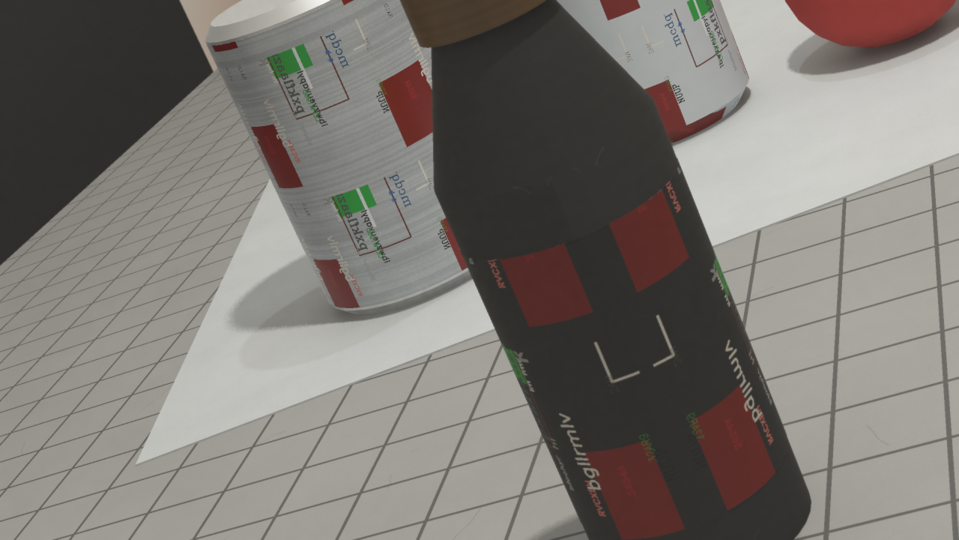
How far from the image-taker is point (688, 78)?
0.65 meters

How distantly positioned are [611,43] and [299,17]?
4.93 inches

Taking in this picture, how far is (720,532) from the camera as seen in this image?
0.37 metres

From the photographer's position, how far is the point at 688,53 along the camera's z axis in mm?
651

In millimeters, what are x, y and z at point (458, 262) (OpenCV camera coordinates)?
(-7, -3, 610)

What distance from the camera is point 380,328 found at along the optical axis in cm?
60.7

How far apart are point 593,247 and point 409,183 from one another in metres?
0.26

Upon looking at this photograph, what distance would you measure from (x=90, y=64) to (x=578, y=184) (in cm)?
109.3

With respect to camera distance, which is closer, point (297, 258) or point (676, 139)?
point (676, 139)

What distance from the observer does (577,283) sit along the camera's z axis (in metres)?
0.35

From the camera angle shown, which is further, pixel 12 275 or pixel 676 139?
pixel 12 275

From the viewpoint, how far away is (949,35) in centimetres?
64.8

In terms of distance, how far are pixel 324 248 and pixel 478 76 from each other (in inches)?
10.81

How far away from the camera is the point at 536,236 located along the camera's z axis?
34.9 centimetres

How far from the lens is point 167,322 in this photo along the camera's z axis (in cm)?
72.2

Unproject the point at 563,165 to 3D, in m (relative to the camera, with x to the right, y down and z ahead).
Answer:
(0.016, -0.020, 0.344)

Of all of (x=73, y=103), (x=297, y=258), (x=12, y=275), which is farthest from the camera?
(x=73, y=103)

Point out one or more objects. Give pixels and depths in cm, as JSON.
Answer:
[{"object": "can", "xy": [345, 142], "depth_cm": 59.3}]
